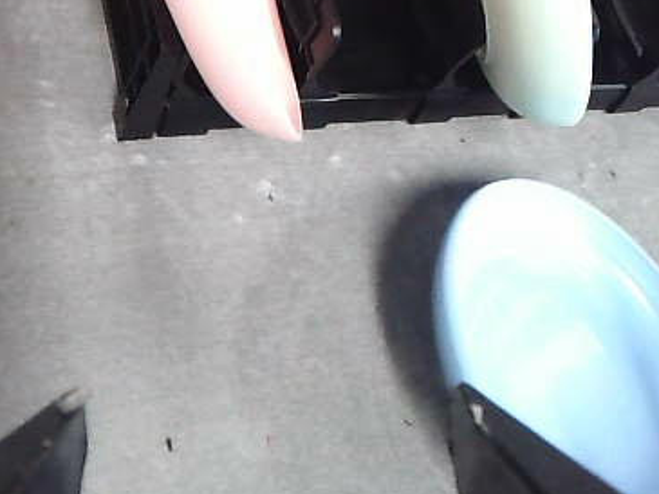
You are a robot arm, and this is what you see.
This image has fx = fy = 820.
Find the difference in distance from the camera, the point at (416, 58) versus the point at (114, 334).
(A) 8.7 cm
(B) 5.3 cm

(A) 8.7 cm

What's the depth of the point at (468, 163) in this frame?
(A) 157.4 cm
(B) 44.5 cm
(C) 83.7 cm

(B) 44.5 cm

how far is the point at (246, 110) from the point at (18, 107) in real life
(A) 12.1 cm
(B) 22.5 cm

(A) 12.1 cm

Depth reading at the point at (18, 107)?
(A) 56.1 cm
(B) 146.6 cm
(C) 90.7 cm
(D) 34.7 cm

(D) 34.7 cm

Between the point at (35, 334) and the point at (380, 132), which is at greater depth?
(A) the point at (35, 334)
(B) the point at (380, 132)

(B) the point at (380, 132)

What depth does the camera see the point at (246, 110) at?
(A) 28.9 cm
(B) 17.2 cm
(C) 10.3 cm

(A) 28.9 cm

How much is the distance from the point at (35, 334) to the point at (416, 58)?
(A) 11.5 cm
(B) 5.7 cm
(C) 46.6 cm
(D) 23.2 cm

(D) 23.2 cm

